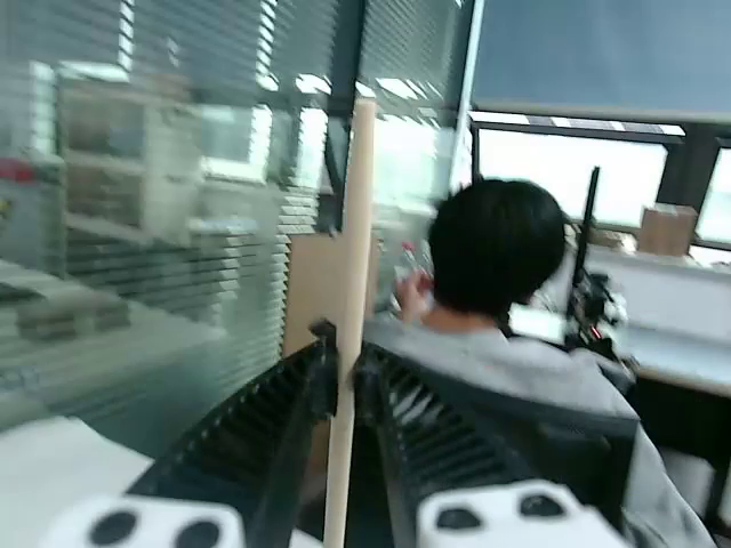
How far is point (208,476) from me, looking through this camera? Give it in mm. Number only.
85
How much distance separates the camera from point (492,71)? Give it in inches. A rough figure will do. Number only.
75
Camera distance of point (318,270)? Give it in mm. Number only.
1272
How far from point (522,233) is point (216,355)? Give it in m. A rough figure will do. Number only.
0.68
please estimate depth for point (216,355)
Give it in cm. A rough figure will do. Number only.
106
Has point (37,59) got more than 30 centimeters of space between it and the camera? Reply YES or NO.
YES
